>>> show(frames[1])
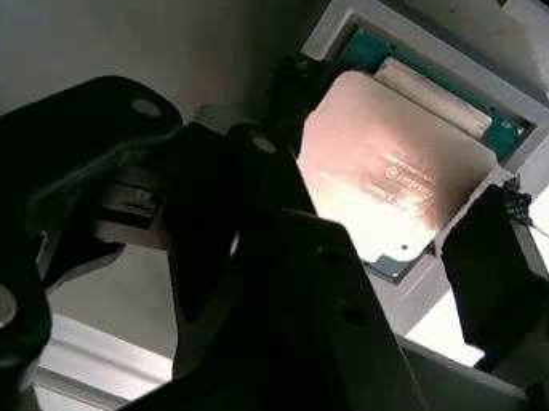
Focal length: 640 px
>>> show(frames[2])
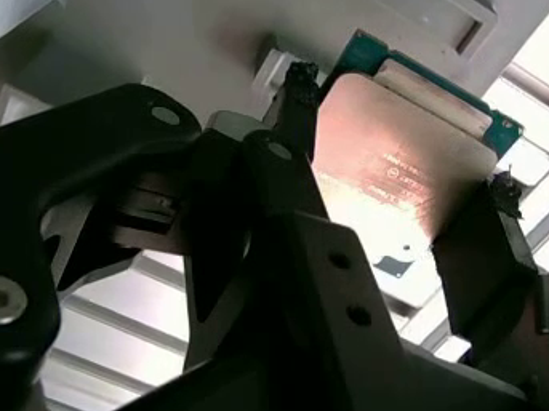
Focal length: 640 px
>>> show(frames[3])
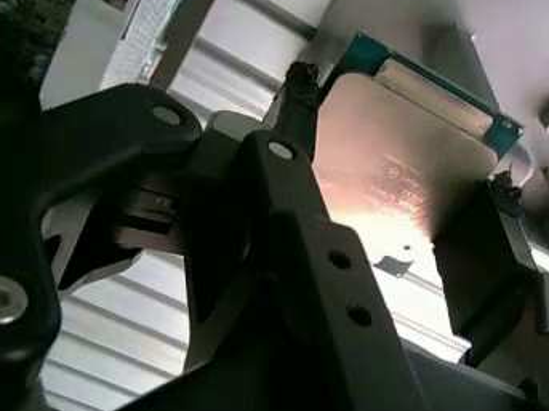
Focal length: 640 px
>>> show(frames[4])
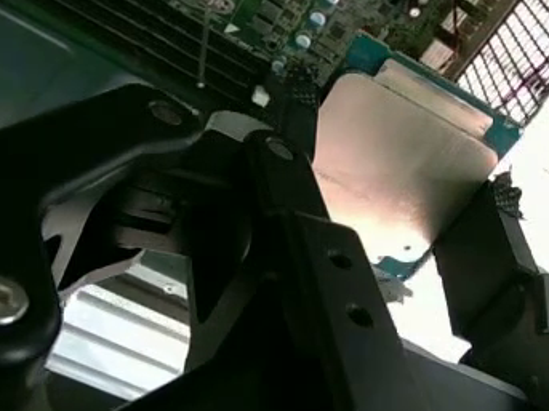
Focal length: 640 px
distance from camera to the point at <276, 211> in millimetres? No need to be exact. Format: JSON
{"value_mm": 92}
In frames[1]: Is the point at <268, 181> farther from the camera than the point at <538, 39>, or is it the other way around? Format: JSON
{"value": "point at <538, 39>"}
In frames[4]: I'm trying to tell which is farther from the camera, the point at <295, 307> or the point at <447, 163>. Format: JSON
{"value": "point at <447, 163>"}
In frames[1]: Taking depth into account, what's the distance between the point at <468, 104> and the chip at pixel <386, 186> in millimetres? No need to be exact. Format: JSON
{"value_mm": 26}
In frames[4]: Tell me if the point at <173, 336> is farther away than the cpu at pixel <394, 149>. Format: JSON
{"value": true}
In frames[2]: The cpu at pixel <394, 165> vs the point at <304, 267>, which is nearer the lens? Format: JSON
{"value": "point at <304, 267>"}
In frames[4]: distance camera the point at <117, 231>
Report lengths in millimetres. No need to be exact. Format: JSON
{"value_mm": 103}
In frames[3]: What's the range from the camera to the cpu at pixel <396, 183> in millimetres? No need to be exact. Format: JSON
{"value_mm": 150}
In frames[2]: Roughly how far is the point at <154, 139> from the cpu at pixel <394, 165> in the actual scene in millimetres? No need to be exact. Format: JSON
{"value_mm": 64}
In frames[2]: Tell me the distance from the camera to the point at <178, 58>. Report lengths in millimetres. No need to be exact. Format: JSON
{"value_mm": 229}
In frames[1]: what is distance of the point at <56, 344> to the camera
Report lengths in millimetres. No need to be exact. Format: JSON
{"value_mm": 222}
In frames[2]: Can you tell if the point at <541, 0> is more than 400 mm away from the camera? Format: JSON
{"value": false}
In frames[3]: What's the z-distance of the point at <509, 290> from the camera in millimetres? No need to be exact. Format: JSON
{"value_mm": 121}
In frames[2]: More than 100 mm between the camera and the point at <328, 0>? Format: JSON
{"value": true}
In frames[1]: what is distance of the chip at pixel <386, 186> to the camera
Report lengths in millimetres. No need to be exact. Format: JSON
{"value_mm": 147}
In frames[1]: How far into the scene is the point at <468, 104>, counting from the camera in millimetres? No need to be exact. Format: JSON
{"value_mm": 137}
